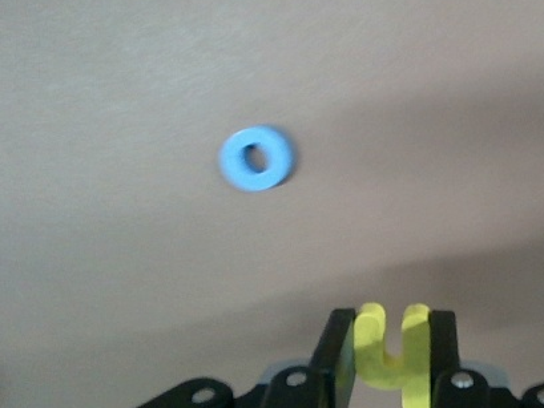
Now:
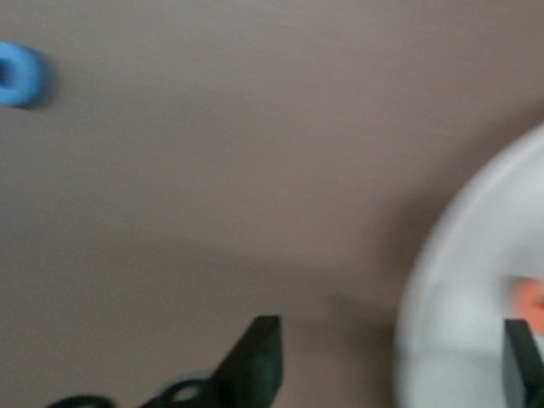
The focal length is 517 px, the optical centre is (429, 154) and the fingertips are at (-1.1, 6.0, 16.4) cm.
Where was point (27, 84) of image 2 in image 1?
[280, 158]
